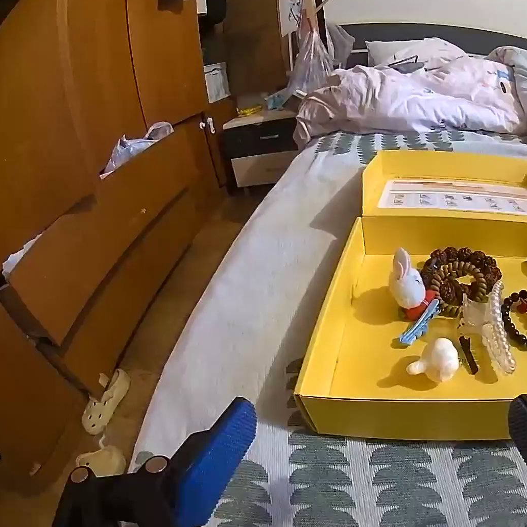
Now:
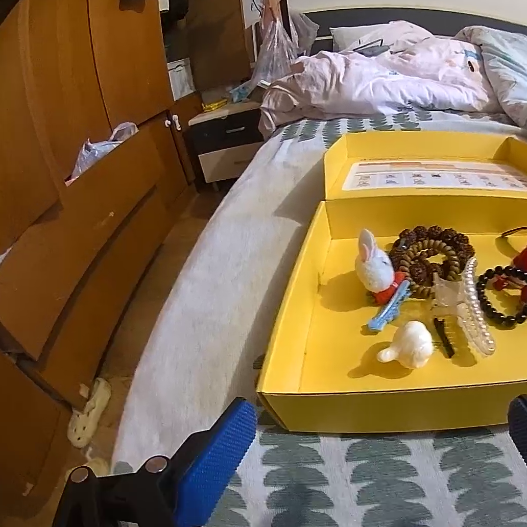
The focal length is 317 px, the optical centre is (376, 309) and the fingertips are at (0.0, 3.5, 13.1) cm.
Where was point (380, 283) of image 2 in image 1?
[412, 300]
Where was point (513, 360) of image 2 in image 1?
out of view
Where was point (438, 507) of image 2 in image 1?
[452, 512]
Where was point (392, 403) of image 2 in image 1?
[417, 412]
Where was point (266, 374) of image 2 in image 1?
[304, 377]
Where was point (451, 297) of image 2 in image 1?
[478, 317]
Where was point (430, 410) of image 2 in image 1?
[452, 421]
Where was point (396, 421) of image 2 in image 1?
[419, 430]
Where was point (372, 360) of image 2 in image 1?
[401, 372]
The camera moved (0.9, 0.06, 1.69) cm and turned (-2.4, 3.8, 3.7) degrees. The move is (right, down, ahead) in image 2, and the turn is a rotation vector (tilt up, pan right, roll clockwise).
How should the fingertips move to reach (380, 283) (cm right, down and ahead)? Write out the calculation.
Match in image 1: (412, 300)
Lens distortion: small
Corrected for the turn = (412, 300) rotated by (2.4, -3.8, -3.7) degrees = (390, 285)
Parallax in x = 390 - 380 = 10 px
Pixels from centre = 390 - 376 = 14 px
Depth = (focal length * move right - pixels from centre * move ahead) / parallax = (317 * 0.9 - 14 * 1.69) / 10 = (285.3 - 23.66) / 10 = 261.64 / 10 = 26.2 cm
Right of the camera = (x - centre x) * depth / focal length = (380 - 376) * 26.2 / 317 = 0.3 cm
Down from the camera = (y - centre y) * depth / focal length = (283 - 309) * 26.2 / 317 = -2.1 cm
From the fingertips = (right, down, depth) - fingertips = (0.3, -2.1, 26.2) - (0.0, 3.5, 13.1) = (0.3, -5.6, 13.1) cm
If I closed now, would that point be between the fingertips? no
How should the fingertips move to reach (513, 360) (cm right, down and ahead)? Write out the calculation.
Match in image 1: out of view, so can't triangulate
Depth by eye: about 23.5 cm
Right of the camera: about 11.0 cm
Down from the camera: about 4.0 cm
From the fingertips = (right, down, depth) - fingertips = (11.0, 4.0, 23.5) - (0.0, 3.5, 13.1) = (11.0, 0.5, 10.4) cm
If I closed now, would that point be between the fingertips? no
